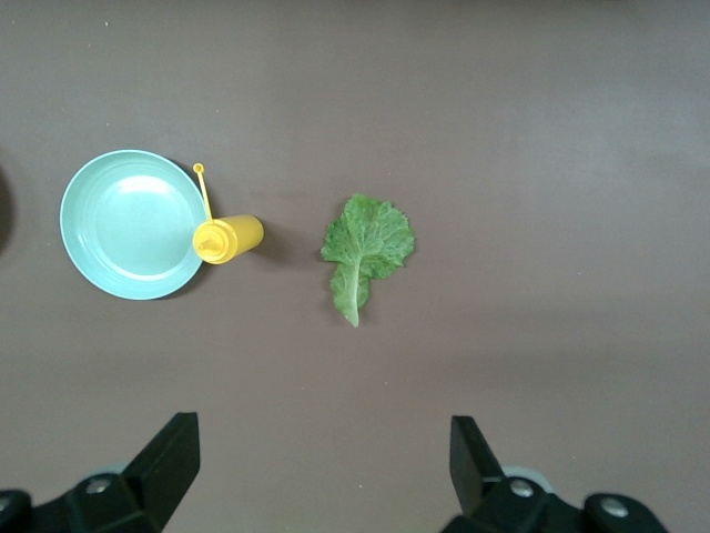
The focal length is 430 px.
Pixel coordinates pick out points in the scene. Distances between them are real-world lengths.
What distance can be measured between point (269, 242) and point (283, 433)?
283 mm

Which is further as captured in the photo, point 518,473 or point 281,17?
point 518,473

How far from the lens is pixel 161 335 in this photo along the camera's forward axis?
0.611 m

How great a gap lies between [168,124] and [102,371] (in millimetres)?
365

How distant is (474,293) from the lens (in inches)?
23.65

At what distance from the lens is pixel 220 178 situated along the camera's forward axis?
1.893 feet

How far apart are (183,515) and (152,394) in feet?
0.660

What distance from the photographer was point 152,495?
11.6 centimetres

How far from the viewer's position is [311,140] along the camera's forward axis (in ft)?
1.868

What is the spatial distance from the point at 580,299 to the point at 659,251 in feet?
0.411

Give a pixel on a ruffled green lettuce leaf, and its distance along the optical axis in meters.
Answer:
(367, 243), 0.574 meters

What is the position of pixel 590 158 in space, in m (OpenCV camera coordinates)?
(0.313, -0.148, 0.572)

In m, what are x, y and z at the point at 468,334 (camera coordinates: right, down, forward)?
(0.157, 0.094, 0.610)

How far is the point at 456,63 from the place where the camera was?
1.819 ft

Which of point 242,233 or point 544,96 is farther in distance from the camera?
point 544,96

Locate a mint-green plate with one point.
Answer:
(127, 223)

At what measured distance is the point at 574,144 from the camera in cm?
57.0

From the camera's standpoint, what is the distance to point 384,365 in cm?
61.7

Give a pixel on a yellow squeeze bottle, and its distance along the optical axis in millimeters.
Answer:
(226, 239), 443 millimeters
